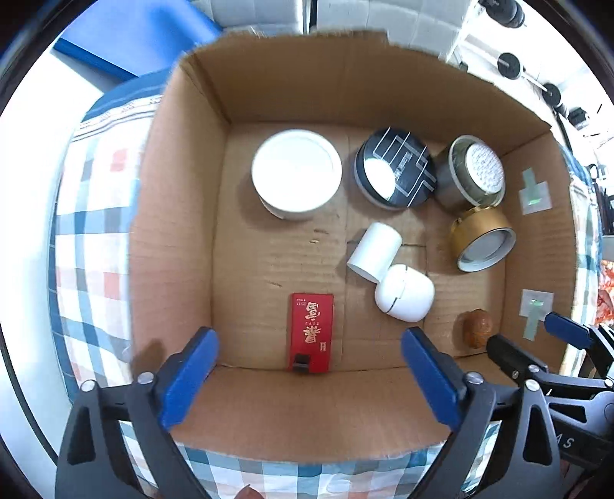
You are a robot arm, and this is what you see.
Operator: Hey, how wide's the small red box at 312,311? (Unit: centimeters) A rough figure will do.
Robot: I'd say 3 centimeters.
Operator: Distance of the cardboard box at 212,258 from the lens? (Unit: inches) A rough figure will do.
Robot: Its depth is about 8 inches.
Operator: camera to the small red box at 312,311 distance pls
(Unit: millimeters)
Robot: 187 millimeters or so.
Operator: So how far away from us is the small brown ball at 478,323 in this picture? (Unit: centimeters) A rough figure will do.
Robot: 18 centimeters from the camera.
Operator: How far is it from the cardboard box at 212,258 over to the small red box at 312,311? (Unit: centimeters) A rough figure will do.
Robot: Approximately 10 centimeters.
